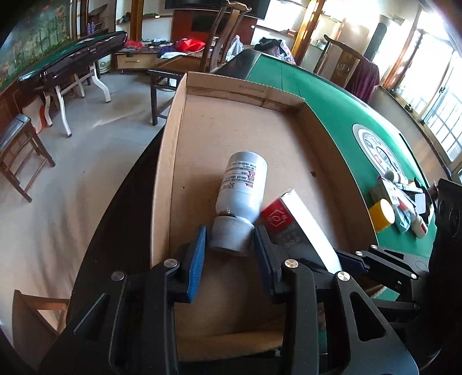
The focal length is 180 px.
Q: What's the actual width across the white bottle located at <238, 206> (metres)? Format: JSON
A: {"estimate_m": 0.03}
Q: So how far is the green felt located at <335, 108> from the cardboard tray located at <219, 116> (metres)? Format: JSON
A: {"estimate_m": 0.37}
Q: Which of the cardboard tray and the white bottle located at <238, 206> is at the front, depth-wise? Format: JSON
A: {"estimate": "white bottle"}
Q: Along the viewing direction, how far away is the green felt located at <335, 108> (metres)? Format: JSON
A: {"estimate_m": 0.39}
